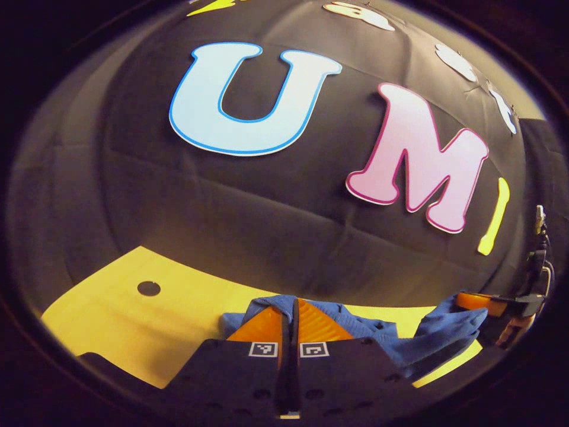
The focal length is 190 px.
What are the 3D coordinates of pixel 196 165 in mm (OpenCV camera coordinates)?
(-168, -104, 325)

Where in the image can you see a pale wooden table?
(111, 314)

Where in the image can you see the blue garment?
[372,332]

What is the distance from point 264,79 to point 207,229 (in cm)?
36.4

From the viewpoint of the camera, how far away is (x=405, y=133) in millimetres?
304

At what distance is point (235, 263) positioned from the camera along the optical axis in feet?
1.340

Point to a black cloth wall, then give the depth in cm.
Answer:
(265, 225), 37.8 cm

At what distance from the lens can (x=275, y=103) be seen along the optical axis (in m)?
0.294

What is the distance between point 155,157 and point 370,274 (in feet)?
1.960

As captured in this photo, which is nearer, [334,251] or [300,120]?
[300,120]

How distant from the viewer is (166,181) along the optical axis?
0.330m

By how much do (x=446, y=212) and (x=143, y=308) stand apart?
747mm

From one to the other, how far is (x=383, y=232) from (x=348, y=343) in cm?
37.7

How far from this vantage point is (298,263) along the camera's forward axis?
0.415 m

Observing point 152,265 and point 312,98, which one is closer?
point 312,98

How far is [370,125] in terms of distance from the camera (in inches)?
12.40

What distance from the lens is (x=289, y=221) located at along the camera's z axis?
378 mm

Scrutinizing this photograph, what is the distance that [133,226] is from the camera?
0.361 metres

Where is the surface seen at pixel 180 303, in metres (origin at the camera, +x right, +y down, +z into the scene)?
(-0.218, 0.209, 0.309)
